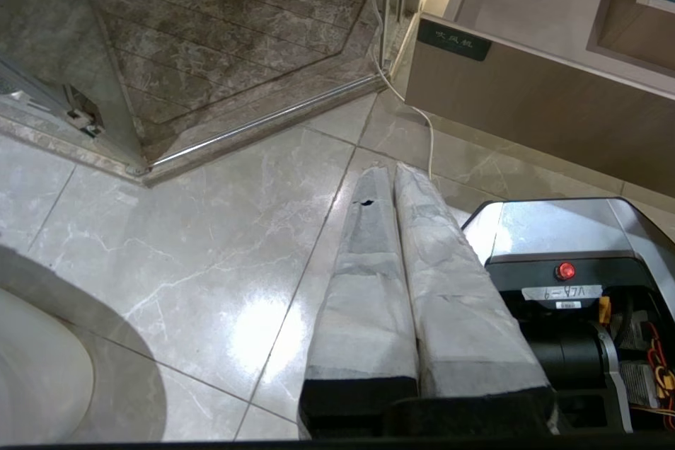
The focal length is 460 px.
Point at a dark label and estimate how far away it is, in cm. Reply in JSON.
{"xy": [452, 40], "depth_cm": 60.2}
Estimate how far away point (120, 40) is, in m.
1.043
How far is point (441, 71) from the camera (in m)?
0.678
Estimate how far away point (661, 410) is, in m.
0.659
